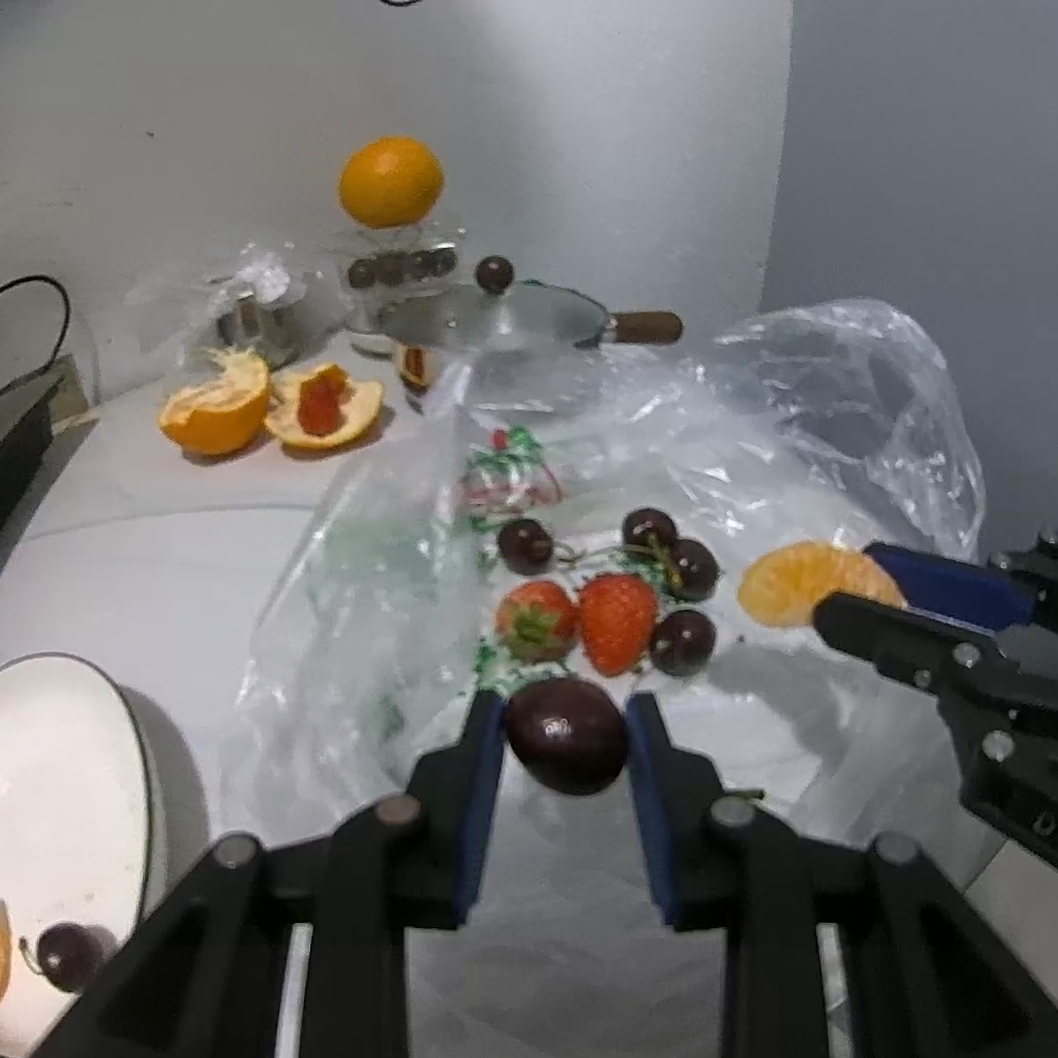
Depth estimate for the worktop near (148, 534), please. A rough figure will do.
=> The worktop near (148, 534) lies at roughly 28 cm from the camera.
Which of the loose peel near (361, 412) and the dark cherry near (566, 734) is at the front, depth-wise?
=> Measured from the camera, the closer of the loose peel near (361, 412) and the dark cherry near (566, 734) is the dark cherry.
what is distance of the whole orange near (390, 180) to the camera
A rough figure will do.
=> Seen from the camera, the whole orange near (390, 180) lies at a depth of 35 cm.
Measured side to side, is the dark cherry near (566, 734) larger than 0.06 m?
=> no
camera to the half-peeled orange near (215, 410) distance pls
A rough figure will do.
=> The camera is separated from the half-peeled orange near (215, 410) by 30 cm.
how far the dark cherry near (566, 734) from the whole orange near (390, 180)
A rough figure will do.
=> The distance from the dark cherry near (566, 734) to the whole orange near (390, 180) is 46 cm.
